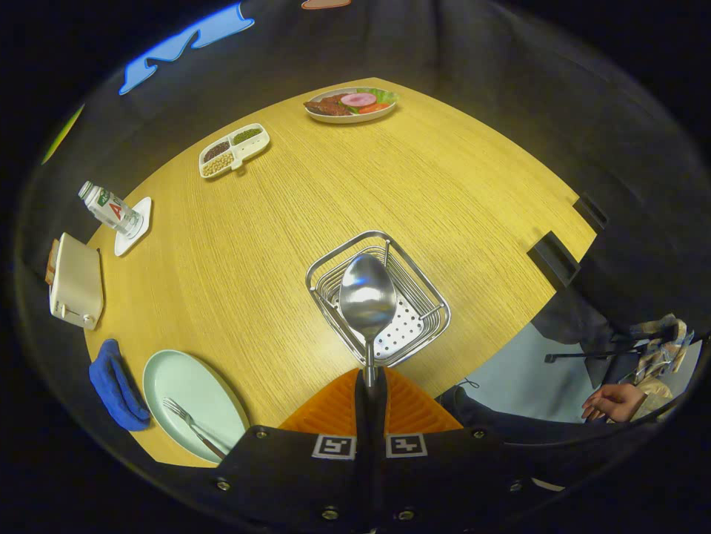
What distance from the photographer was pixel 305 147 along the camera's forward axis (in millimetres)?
399

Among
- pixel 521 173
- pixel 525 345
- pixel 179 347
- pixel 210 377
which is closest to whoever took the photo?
pixel 210 377

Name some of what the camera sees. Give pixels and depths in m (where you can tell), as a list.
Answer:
- plate [192,393]: 0.224 m
- divided tray [233,150]: 0.413 m
- fork [192,426]
- wire cutlery holder [406,329]

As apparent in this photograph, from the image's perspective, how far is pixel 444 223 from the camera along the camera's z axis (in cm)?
29.2

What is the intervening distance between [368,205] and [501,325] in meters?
0.242

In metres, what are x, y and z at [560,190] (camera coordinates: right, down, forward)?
(0.360, -0.163, 0.297)

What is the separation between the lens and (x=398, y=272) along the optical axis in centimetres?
26.1

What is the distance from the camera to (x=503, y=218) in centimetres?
28.6

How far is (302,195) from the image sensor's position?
0.344 metres

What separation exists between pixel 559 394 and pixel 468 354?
114.0 centimetres

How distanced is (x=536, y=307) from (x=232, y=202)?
48.1cm

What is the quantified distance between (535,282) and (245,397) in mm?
391

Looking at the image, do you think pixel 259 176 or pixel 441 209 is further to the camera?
pixel 259 176

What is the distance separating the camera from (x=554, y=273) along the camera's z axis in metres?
0.230

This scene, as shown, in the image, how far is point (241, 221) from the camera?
0.339 metres

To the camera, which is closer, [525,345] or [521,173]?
[521,173]

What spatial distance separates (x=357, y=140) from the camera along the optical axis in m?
0.391

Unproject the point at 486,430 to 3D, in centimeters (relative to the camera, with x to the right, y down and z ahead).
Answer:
(4.5, 6.6, 5.7)
